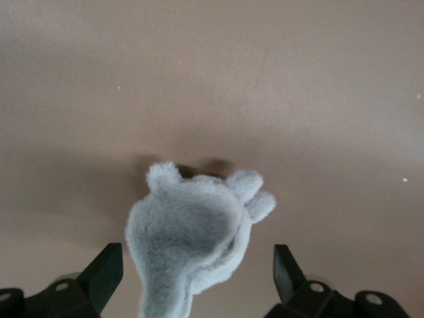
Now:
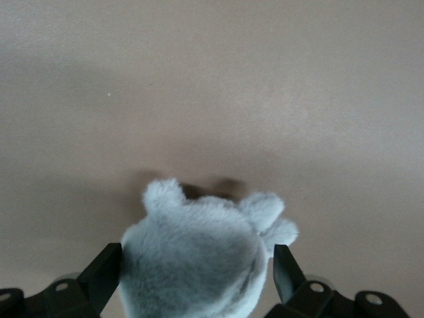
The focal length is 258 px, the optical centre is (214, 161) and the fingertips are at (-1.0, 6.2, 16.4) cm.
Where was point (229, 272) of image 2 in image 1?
[219, 234]
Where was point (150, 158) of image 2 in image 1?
[153, 143]
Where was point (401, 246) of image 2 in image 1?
[367, 221]
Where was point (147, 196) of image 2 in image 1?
[149, 176]
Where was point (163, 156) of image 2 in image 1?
[165, 141]
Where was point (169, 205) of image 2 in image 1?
[168, 183]
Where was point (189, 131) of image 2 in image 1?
[186, 120]
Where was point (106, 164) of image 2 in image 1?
[116, 148]
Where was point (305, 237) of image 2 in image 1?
[282, 208]
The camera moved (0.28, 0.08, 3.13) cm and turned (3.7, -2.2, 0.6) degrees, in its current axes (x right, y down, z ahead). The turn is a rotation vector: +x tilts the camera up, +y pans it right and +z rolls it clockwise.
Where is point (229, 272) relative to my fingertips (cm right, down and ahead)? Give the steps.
Same point in image 1: (219, 234)
Lens distortion: small
With the camera's turn undone = (219, 234) rotated by (-3.7, 2.2, -0.6) degrees = (230, 252)
Shift in y = 252 - 272 = -20 px
Pixels from centre = 252 - 161 = 91 px
Depth = (focal length · move down - pixels from centre · move ahead) / shift = (258 · 0.08 - 91 · 3.13) / (-20) = (20.64 - 284.83) / (-20) = -264.19 / (-20) = 13.2 cm
Right of the camera = (x - centre x) · depth / focal length = (229 - 214) · 13.2 / 258 = 0.8 cm
Down from the camera = (y - centre y) · depth / focal length = (272 - 161) · 13.2 / 258 = 5.7 cm
Offset = (right, down, depth) - fingertips = (0.8, 5.7, 13.2) - (-1.0, 6.2, 16.4) = (1.8, -0.5, -3.2) cm
Between the fingers? maybe
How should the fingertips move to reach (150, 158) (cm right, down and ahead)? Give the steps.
Same point in image 1: (153, 143)
Lens distortion: small
With the camera's turn undone = (153, 143) rotated by (-3.7, 2.2, -0.6) degrees = (163, 160)
Shift in x = 163 - 150 = 13 px
Pixels from centre = 163 - 214 = -51 px
Depth = (focal length · move right - pixels from centre · move ahead) / shift = (258 · 0.28 - (-51) · 3.13) / 13 = (72.24 - (-159.63)) / 13 = 231.87 / 13 = 17.8 cm
Right of the camera = (x - centre x) · depth / focal length = (150 - 214) · 17.8 / 258 = -4.4 cm
Down from the camera = (y - centre y) · depth / focal length = (158 - 161) · 17.8 / 258 = -0.2 cm
Offset = (right, down, depth) - fingertips = (-4.4, -0.2, 17.8) - (-1.0, 6.2, 16.4) = (-3.4, -6.4, 1.4) cm
Between the fingers? no
